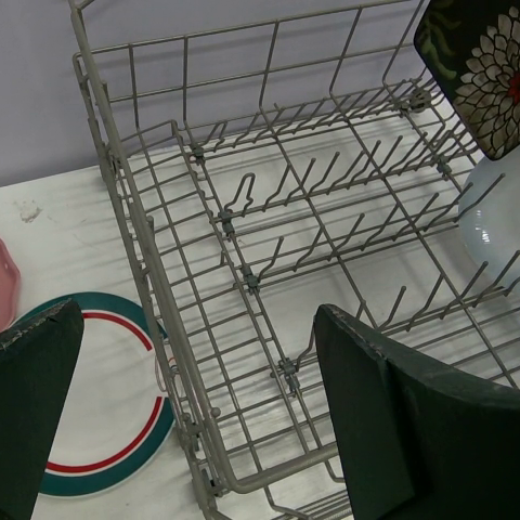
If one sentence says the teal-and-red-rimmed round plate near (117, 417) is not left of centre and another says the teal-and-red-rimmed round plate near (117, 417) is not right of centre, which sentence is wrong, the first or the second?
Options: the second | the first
the first
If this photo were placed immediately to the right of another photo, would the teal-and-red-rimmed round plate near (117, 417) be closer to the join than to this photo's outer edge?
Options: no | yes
yes
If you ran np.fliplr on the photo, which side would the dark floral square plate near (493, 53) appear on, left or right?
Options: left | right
left
